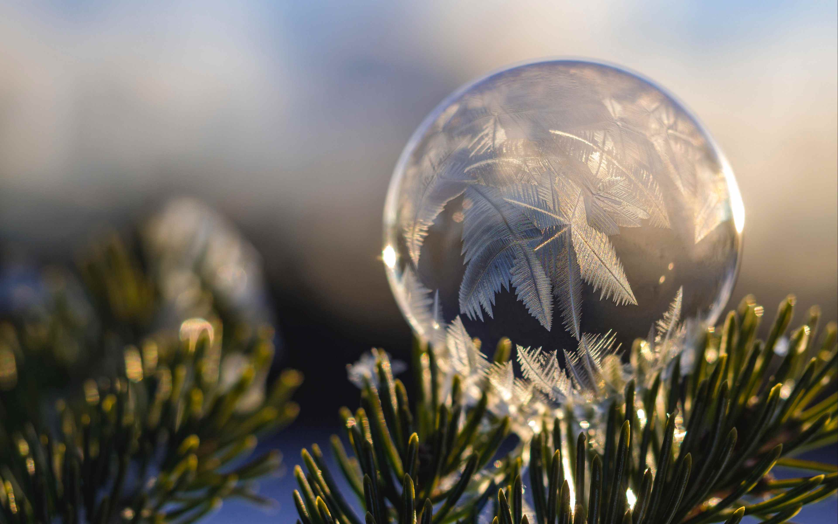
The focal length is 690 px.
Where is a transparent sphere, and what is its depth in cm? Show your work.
Position in the image: (560, 211)
Opposite edges: (385, 216), (742, 206)
Size in pixels = √((742 − 385)² + (216 − 206)²) = 357 px
Real size ≈ 5.0 cm
Distance from the camera = focal length × real size / size in pixels = 690 × 5.0 / 357 = 9.7 cm
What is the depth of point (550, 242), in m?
0.094
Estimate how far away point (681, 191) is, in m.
0.097
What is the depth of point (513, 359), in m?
0.099
